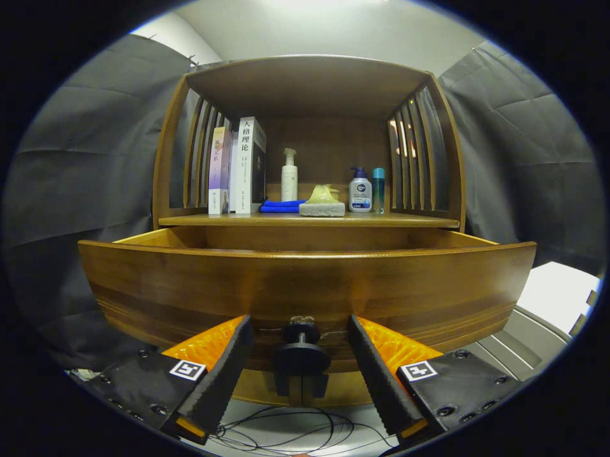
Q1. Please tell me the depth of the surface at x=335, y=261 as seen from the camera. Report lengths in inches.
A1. 5.3 inches

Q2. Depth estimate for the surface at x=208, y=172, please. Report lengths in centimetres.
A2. 46.7 centimetres

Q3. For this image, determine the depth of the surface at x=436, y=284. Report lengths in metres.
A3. 0.137 metres

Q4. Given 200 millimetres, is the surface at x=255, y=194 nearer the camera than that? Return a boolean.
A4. false

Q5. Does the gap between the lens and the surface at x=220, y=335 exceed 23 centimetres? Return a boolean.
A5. false

